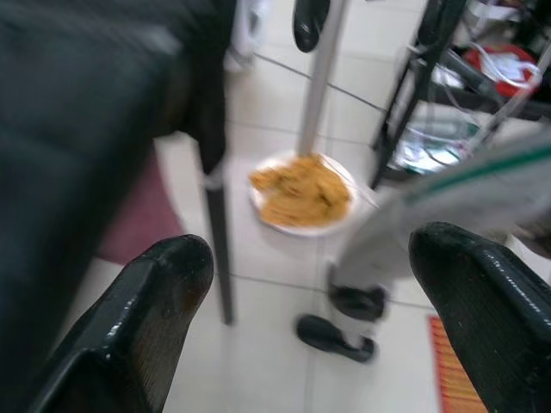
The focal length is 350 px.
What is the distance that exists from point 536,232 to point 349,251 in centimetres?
22.7

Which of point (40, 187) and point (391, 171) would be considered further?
point (391, 171)

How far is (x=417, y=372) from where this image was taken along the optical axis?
0.769m

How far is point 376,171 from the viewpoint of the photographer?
99.9cm

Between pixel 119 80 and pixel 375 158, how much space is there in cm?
99.6

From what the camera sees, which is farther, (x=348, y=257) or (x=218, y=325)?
(x=218, y=325)

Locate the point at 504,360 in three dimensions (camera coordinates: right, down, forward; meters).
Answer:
(0.043, 0.029, 0.066)

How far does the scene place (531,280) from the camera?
0.066 metres

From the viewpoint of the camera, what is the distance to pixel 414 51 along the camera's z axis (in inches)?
31.57

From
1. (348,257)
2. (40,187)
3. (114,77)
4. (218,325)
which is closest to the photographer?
(40,187)

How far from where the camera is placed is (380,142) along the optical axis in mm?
1102

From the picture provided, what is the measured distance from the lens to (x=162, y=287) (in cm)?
7.3

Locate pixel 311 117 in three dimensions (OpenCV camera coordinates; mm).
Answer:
(78, -210, 833)

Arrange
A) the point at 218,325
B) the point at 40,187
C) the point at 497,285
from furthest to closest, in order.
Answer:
the point at 218,325 → the point at 40,187 → the point at 497,285

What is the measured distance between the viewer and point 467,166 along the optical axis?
1.094 ft

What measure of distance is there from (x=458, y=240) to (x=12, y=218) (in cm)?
15.0

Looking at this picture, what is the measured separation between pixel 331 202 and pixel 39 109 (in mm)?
811

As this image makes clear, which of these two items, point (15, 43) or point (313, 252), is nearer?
point (15, 43)

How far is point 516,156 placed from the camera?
0.298 m

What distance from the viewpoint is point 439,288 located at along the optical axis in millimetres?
89

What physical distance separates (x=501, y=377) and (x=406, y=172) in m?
1.032

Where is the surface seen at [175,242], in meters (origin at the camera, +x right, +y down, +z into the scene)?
(-0.027, 0.009, 0.090)

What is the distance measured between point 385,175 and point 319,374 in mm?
587
